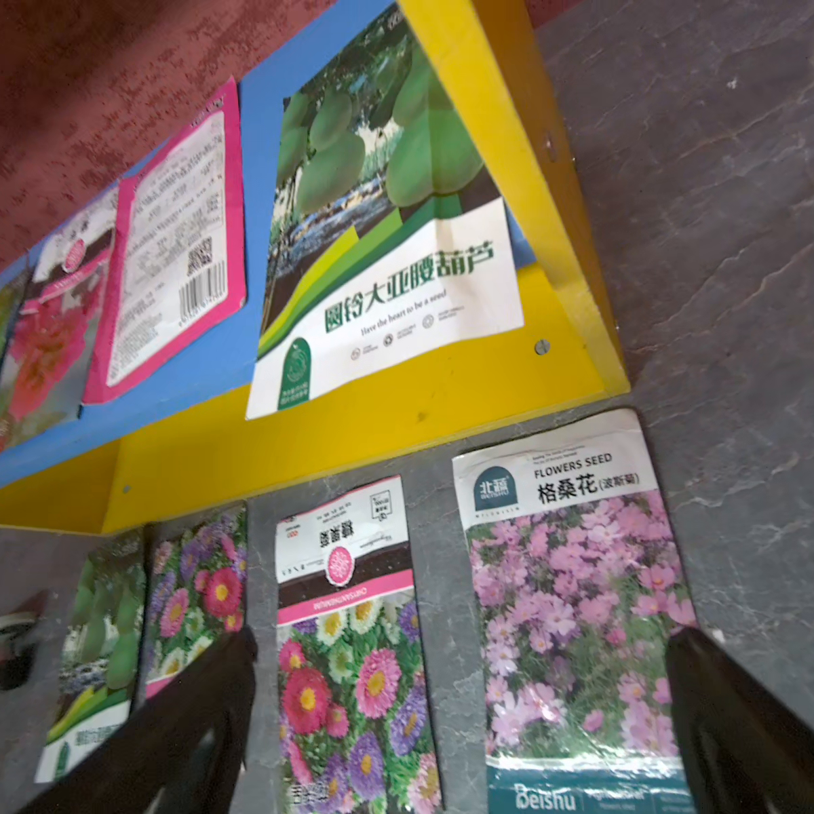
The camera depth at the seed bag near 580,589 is 23 centimetres.
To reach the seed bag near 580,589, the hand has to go right.
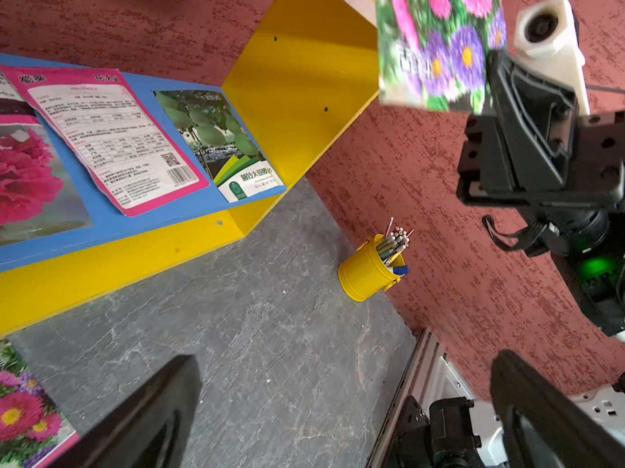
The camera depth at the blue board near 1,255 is 21 centimetres.
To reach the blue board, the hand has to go left.
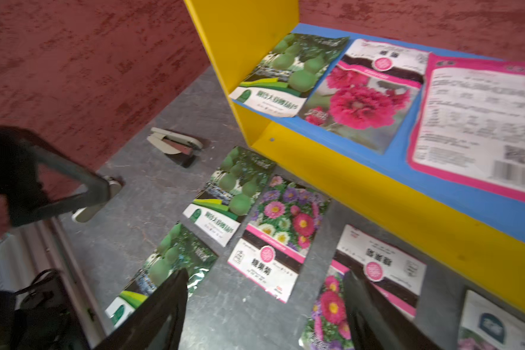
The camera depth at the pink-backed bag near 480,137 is 20 centimetres.
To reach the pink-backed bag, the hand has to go right.
